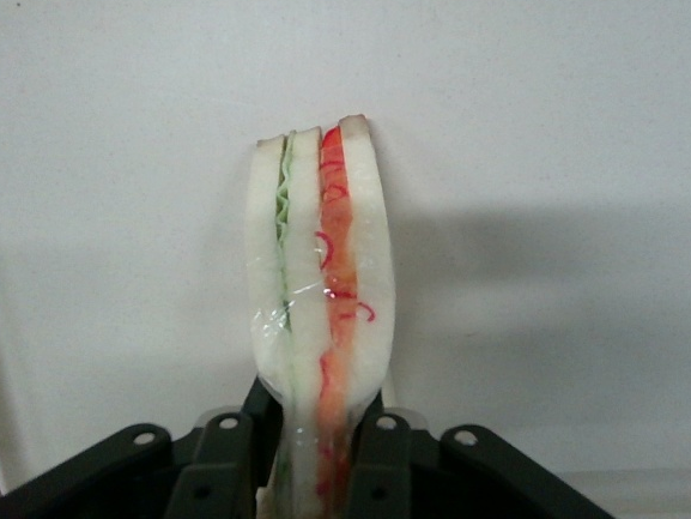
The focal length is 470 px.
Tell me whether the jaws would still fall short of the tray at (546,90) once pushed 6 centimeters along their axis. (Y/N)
N
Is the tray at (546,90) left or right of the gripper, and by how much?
Looks like 9.0 centimeters right.
